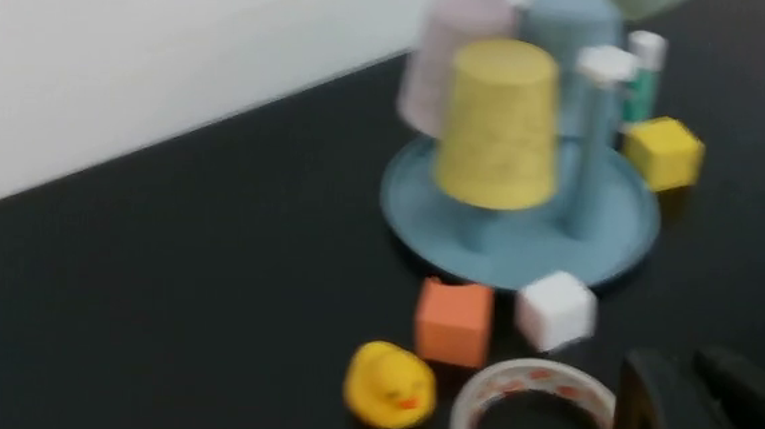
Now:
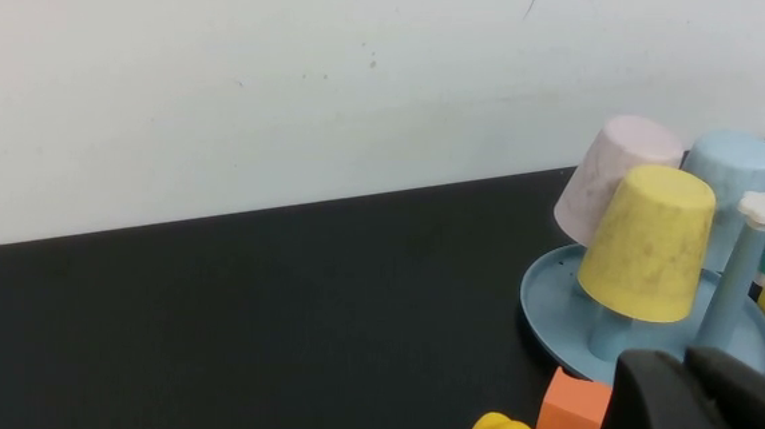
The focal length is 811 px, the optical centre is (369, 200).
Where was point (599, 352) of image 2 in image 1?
[474, 245]
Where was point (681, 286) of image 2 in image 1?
[538, 165]
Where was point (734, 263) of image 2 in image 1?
[592, 123]
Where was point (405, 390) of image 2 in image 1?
[279, 340]
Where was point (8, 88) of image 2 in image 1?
out of view
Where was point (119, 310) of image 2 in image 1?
out of view
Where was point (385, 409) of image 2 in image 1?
[260, 367]
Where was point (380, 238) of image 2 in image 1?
[229, 175]
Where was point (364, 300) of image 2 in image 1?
[221, 249]
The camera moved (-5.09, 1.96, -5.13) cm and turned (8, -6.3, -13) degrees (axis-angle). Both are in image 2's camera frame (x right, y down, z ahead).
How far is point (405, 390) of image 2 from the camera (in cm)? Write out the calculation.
In image 1: (279, 340)
Lens distortion: small
Without the rotation = (279, 340) rotated by (-8, 6.3, 13) degrees = (324, 443)
Parallax in x = 324 - 405 = -81 px
Pixels from centre = 324 - 369 = -45 px
Depth = (focal length * move right - pixels from centre * move ahead) / parallax = (811 * (-5.09) - (-45) * (-5.13)) / (-81) = (-4127.99 - 230.85) / (-81) = -4358.84 / (-81) = 53.8 cm
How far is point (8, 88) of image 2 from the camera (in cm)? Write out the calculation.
In image 1: out of view, so can't triangulate
Estimated depth ≈ 56.9 cm
